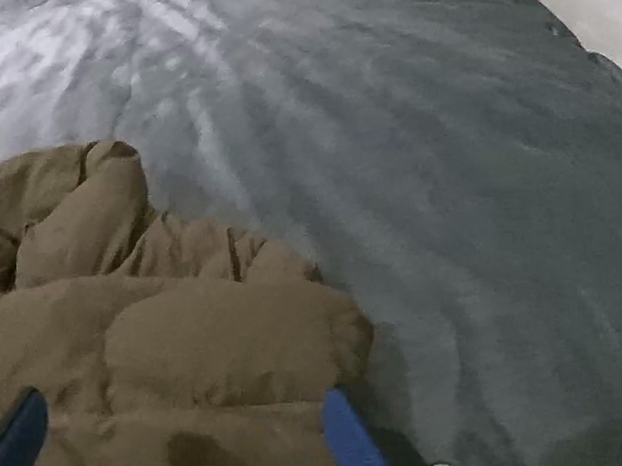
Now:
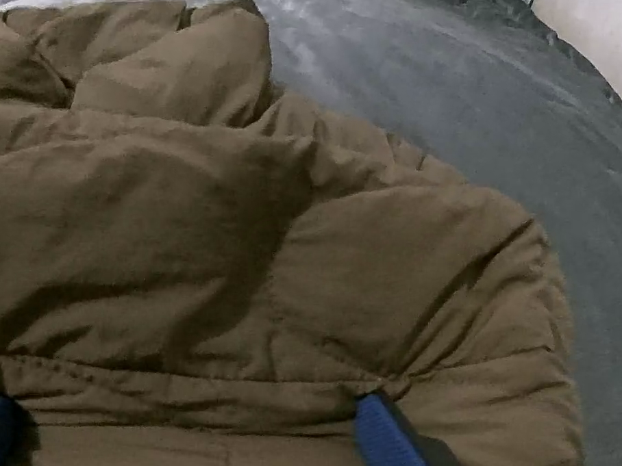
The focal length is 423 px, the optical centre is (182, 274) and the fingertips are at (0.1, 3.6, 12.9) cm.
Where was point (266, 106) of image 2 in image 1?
[138, 236]
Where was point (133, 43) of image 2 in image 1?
[51, 196]
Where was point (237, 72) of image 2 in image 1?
[114, 220]
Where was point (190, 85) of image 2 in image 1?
[84, 242]
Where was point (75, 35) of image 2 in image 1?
[10, 192]
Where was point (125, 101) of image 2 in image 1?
[46, 266]
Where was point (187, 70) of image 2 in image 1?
[81, 229]
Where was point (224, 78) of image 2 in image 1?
[106, 228]
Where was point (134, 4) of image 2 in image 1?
[46, 147]
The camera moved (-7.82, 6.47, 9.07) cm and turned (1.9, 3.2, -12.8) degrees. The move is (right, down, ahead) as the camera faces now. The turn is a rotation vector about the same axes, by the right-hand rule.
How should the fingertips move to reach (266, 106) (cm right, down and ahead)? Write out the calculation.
Same point in image 1: (138, 236)
Lens distortion: too large to triangulate
Depth by eye ≈ 18.7 cm
Right of the camera ≈ 4.0 cm
Down from the camera ≈ -8.0 cm
From the fingertips = (right, down, depth) − fingertips = (4.0, -8.0, 18.7) − (0.1, 3.6, 12.9) = (3.9, -11.6, 5.8) cm
If I closed now, would that point be between the fingertips? no
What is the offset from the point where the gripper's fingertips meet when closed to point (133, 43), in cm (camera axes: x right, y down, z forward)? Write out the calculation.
Same point in image 1: (51, 196)
Lens distortion: too large to triangulate
Depth by eye ≈ 22.9 cm
Right of the camera ≈ -3.0 cm
Down from the camera ≈ -14.1 cm
From the fingertips = (right, down, depth) − fingertips = (-3.0, -14.1, 22.9) − (0.1, 3.6, 12.9) = (-3.1, -17.7, 10.0) cm
If I closed now, would that point be between the fingertips? no
